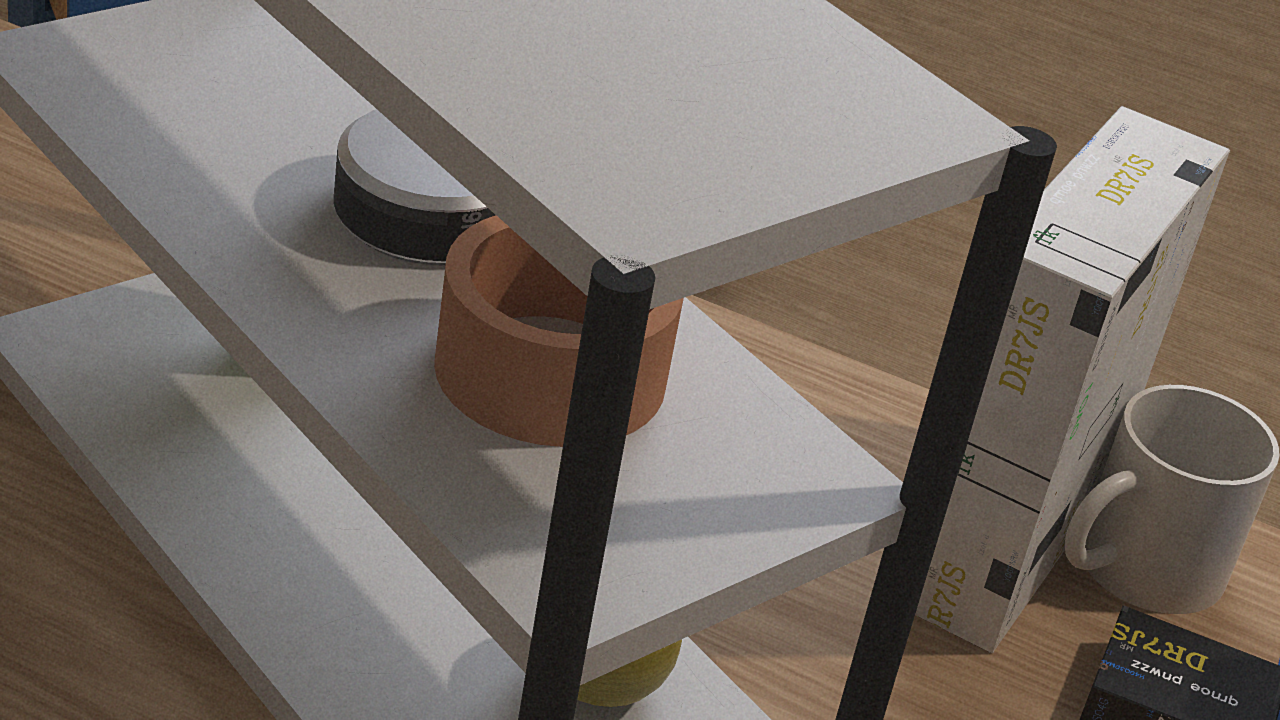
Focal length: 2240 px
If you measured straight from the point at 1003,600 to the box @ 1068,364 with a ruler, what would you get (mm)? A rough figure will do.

140

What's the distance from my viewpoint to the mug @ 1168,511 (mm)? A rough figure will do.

1097

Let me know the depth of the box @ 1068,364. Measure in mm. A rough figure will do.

989

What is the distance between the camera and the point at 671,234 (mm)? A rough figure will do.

702

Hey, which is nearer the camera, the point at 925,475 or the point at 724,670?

point at 925,475

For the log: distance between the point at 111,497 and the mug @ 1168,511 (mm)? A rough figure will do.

512

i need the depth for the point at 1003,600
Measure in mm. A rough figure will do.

1070

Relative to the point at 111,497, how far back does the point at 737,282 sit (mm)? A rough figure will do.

1879

